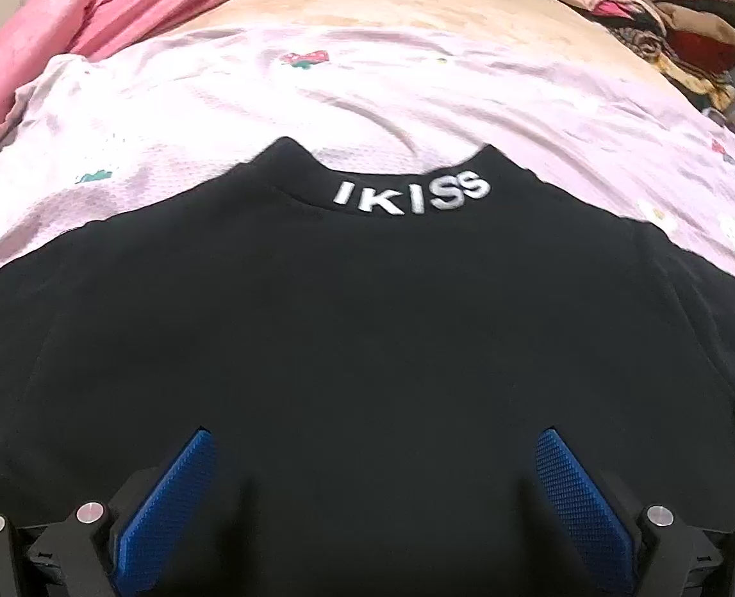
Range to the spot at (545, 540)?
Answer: About 11.5 centimeters
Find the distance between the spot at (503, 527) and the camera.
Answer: About 11.8 centimeters
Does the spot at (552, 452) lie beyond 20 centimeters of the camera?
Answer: Nope
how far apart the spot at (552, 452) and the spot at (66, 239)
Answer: About 25.3 centimeters
